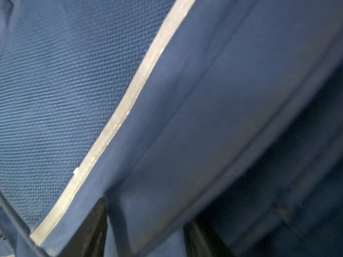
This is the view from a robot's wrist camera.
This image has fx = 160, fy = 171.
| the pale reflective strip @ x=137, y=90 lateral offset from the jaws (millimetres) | left: 4 |
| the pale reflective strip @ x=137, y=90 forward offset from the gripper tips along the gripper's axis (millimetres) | 19 |
